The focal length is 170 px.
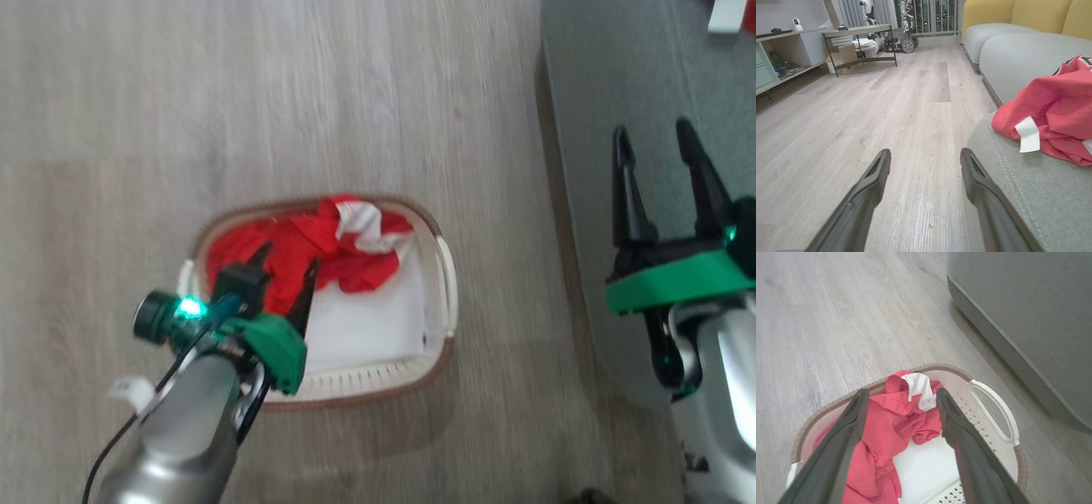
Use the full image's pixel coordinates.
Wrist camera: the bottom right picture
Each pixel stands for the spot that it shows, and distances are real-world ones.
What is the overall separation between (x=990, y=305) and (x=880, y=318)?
0.32 metres

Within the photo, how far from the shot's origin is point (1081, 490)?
41.6cm

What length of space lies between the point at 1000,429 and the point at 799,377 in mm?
463

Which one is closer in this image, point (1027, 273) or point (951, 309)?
point (1027, 273)

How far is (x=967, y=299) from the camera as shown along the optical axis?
0.46 meters

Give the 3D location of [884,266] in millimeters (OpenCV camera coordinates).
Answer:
(-160, -445, 651)

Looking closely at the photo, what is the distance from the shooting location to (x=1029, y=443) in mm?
442

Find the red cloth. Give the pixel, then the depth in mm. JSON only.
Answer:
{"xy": [887, 420], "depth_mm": 253}

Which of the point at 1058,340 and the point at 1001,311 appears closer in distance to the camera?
the point at 1058,340

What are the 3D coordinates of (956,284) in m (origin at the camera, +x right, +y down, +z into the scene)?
(0.088, -0.258, 0.471)

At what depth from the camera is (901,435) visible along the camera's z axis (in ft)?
0.95

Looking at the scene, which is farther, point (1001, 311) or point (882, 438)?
point (1001, 311)

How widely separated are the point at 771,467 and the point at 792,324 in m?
0.39

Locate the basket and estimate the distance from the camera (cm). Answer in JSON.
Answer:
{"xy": [950, 368], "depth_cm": 30.7}

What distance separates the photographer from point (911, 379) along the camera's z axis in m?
0.25

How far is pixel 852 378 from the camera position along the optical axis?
42.9 cm

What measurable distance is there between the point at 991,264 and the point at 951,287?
14.7 cm

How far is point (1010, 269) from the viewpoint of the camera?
0.34m

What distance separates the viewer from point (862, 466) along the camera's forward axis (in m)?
0.25
